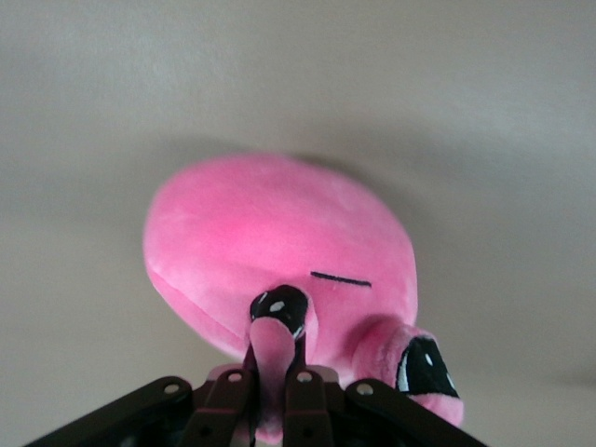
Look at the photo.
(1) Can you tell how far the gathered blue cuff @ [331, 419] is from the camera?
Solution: Not in this picture
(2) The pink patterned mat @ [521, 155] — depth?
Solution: Not visible
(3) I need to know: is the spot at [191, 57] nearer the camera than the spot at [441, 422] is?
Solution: No
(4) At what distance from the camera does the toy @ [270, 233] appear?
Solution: 21.0cm
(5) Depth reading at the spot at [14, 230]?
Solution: 33.6cm
